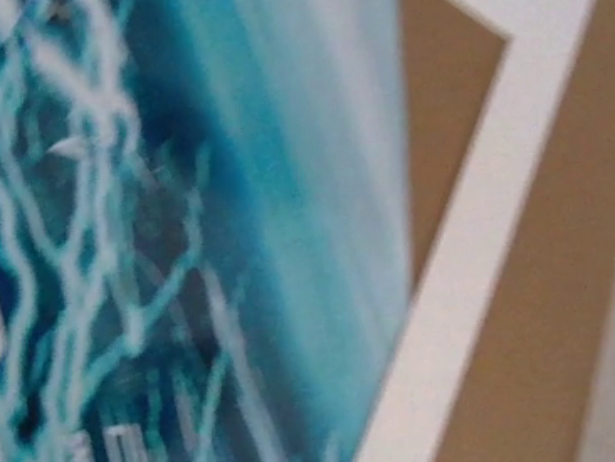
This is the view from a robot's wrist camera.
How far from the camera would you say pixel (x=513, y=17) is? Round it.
approximately 0.23 m
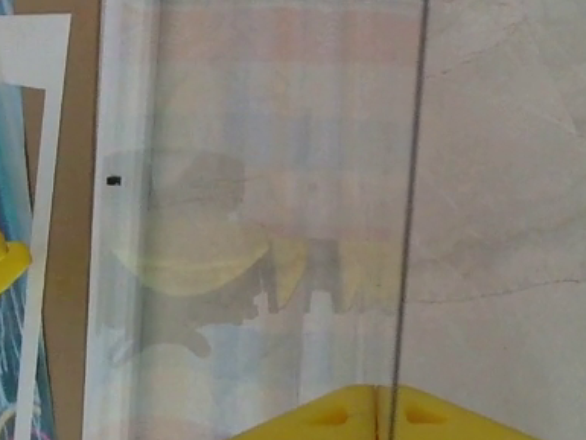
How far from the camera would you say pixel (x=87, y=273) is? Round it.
approximately 0.38 m
